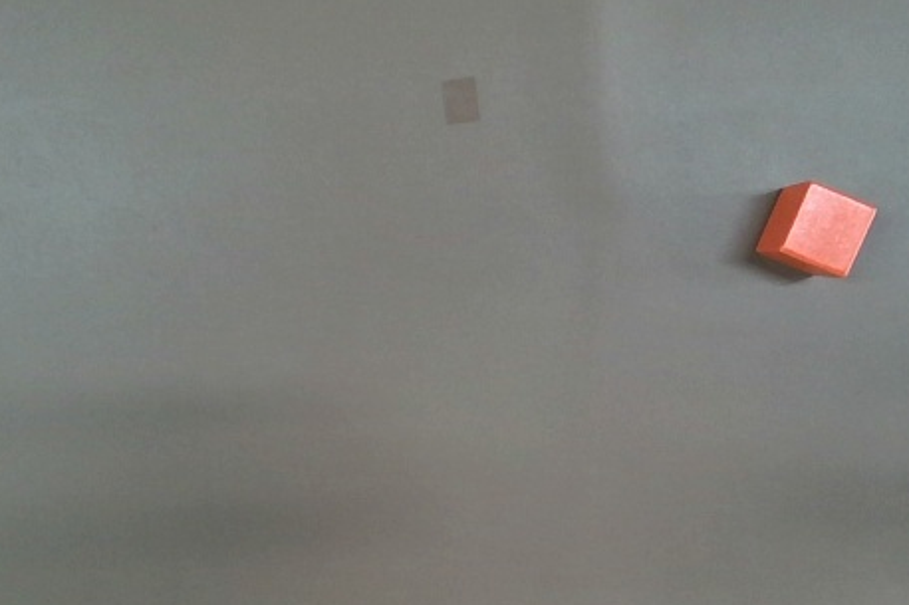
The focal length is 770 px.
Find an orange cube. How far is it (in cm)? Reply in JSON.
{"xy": [816, 227], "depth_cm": 49.6}
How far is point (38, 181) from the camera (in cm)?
54.1
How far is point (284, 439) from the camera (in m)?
0.571
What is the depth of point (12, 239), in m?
0.548
